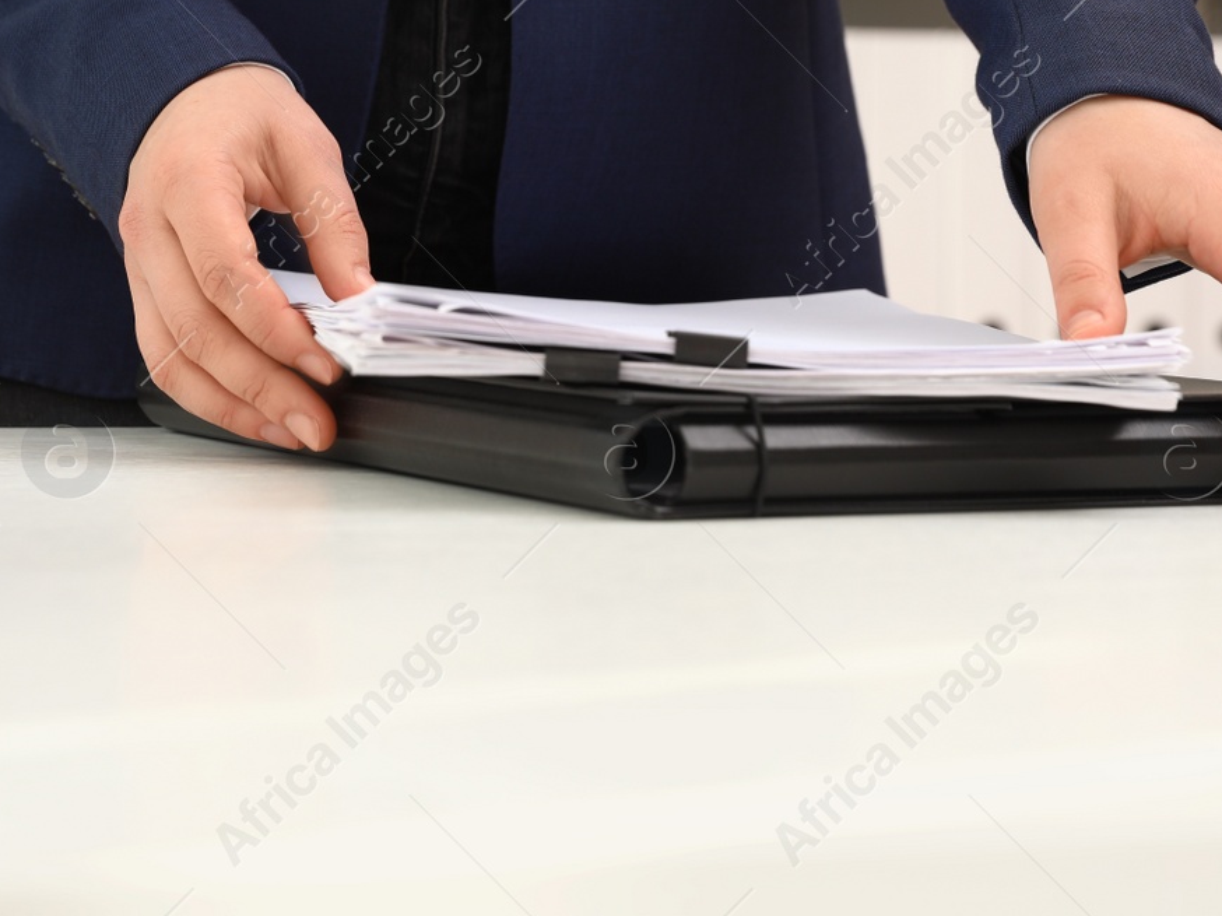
From this vantage point, how far off is the stack of paper on table at column 762, row 326? Tell me briefly. It's roughly 1011 millimeters from the lens.
Let me check the distance from the stack of paper on table at column 762, row 326 to the black binder at column 803, row 449. Tell me briefly. Estimated: 98 millimeters.
I want the depth gap: how far behind the black binder at column 803, row 449 is the spot at pixel column 376, row 116? Tell me briefly. Around 368 millimeters, I think.
Estimate depth: the spot at pixel column 217, row 58. Tell me briefly. I'd estimate 1054 millimeters.
Depth-wise, the spot at pixel column 720, row 52 or the spot at pixel column 238, row 139: which comes first? Tell me briefly. The spot at pixel column 238, row 139 is nearer the lens.
